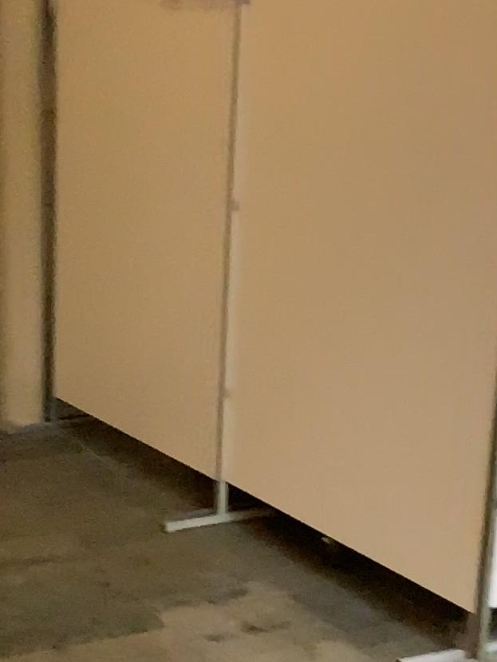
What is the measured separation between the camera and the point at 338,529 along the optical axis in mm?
3662

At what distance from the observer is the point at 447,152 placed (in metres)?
3.18

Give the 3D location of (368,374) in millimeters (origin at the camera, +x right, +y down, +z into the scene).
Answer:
(327, 119, 3498)

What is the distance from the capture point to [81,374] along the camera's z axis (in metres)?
4.88

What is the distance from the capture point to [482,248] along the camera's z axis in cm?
310

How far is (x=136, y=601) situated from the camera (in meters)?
3.55

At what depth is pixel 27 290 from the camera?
192 inches

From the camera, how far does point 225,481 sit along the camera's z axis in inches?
164

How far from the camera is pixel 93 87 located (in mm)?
4616

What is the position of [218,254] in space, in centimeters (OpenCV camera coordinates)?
(-9, -24, 405)

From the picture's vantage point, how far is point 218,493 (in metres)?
4.32

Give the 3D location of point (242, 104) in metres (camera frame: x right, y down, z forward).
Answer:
(-0.02, -0.68, 3.87)
